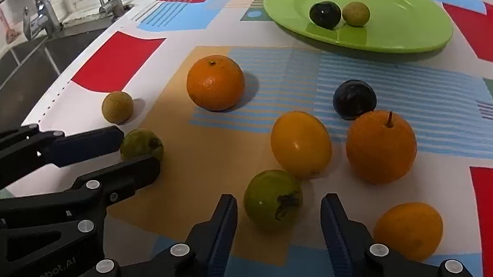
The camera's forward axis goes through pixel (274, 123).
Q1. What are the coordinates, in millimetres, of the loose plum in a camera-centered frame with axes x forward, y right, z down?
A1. (156, 47, -20)

